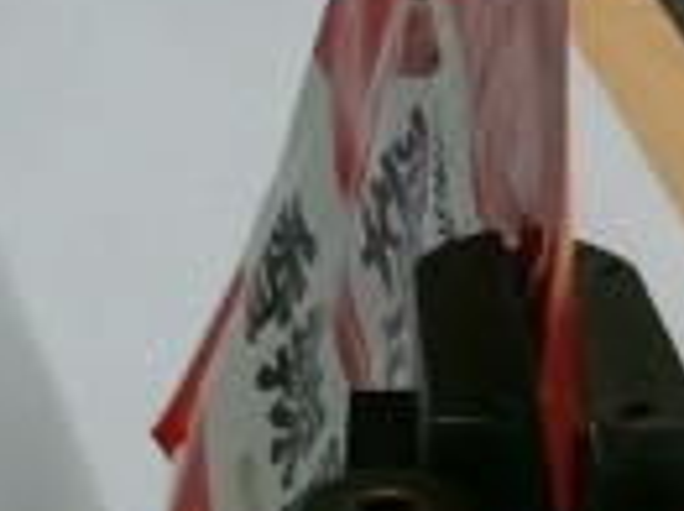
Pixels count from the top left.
Q: If I'm looking through this camera, how far away is the packet at pixel [409, 190]? Tell me briefly.
A: The packet at pixel [409, 190] sits about 14.0 centimetres away.
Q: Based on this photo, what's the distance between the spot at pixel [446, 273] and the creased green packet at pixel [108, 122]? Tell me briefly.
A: I can't see the creased green packet here.
